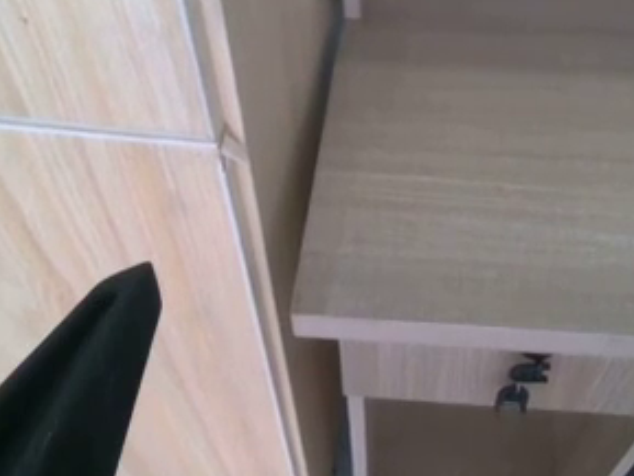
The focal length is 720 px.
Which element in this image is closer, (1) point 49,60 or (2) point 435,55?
(1) point 49,60

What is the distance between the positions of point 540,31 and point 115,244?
1.398 feet

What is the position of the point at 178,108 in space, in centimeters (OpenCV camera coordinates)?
(-7.7, -7.1, 42.2)

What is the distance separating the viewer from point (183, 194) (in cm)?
47.9

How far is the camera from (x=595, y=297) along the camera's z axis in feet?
1.60

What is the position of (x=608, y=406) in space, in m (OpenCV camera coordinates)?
(0.241, 0.140, 0.577)

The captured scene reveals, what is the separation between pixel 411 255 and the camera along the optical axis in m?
0.52

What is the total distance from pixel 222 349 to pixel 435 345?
0.664ft

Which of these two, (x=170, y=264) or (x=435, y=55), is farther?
(x=435, y=55)

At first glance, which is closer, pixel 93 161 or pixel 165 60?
pixel 165 60

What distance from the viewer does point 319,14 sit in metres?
0.63

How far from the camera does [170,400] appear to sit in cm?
72.9

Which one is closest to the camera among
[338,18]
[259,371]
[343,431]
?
[259,371]

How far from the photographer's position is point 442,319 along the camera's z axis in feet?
1.58

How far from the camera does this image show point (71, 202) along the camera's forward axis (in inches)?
19.89

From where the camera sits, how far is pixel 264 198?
514 mm

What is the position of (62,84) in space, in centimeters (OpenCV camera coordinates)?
(-14.1, -8.4, 42.5)

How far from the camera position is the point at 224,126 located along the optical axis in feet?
1.47

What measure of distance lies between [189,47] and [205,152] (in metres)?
0.07

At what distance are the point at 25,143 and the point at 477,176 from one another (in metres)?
0.32

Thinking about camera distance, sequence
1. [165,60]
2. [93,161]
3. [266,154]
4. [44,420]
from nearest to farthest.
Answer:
[44,420]
[165,60]
[93,161]
[266,154]

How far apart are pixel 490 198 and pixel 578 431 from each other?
48.8 centimetres

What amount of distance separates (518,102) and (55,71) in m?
0.37
